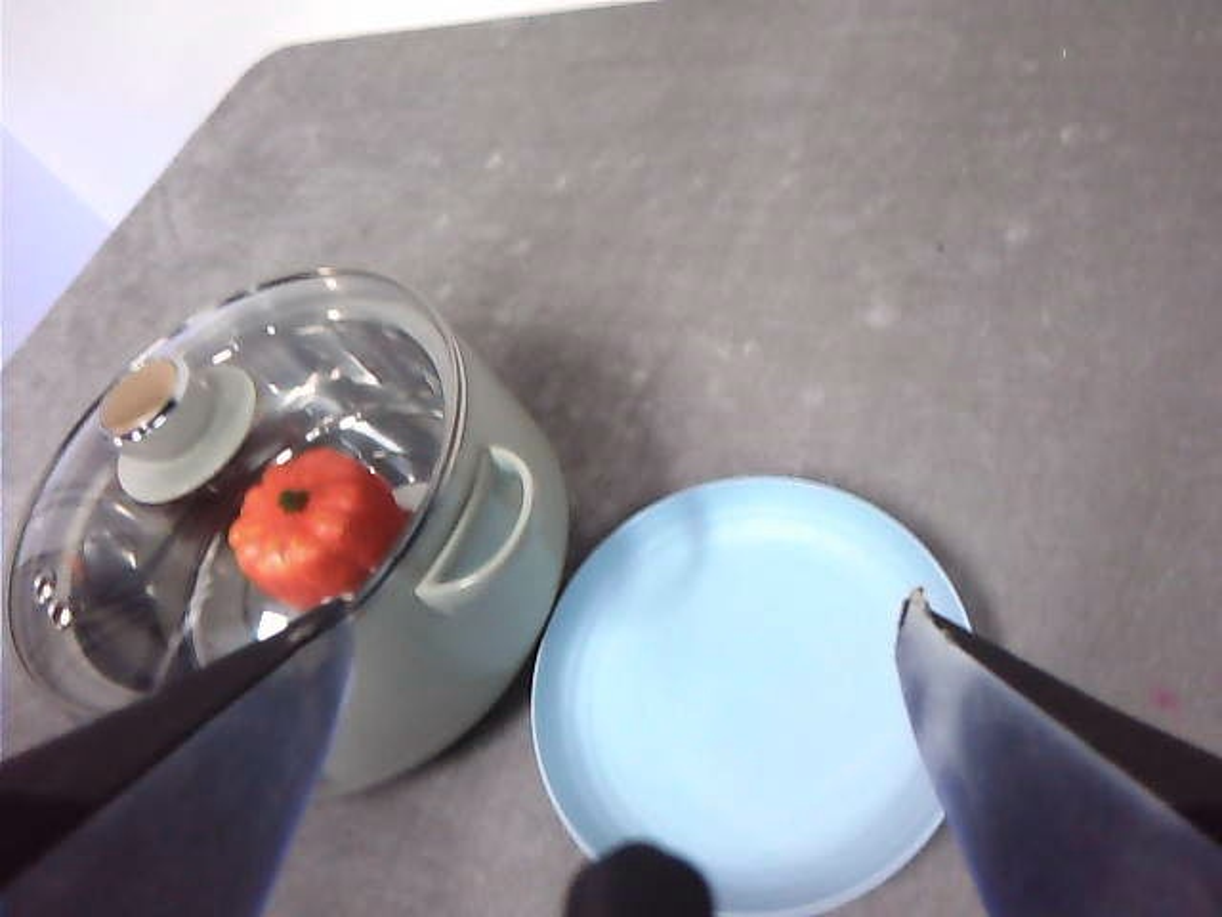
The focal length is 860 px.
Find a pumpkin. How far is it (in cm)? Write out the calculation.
Position in the image: (310, 528)
Endpoints: (256, 586), (371, 472)
Apparent span = sqrt((371 - 256)^2 + (586 - 472)^2) = 162 px
Real span: about 7.5 cm
Depth = focal length * real span / apparent span = 860 * 7.5 / 162 = 39.8 cm
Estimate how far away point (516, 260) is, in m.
0.618
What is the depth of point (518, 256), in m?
0.620
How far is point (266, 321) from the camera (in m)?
0.449
